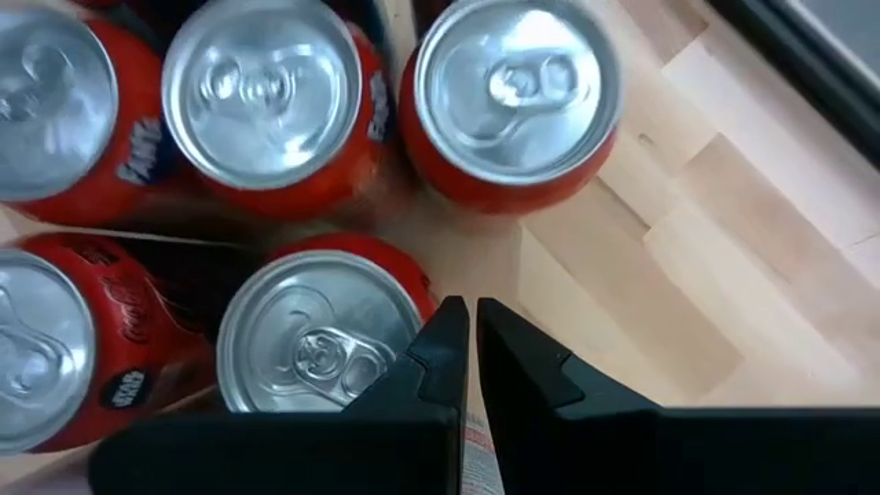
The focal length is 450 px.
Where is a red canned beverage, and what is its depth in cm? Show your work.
Location: (277, 88)
Edges: (165, 114), (389, 114)
Apparent span = 389 − 165 = 224 px
Physical span ≈ 6.0 cm
Depth = focal length × physical span ÷ apparent span = 450 × 6.0 ÷ 224 = 12.1 cm
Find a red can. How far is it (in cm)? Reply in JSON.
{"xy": [90, 164], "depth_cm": 12.1}
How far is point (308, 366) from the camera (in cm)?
11.4
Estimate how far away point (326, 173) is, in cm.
12.1
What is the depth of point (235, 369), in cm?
11.4
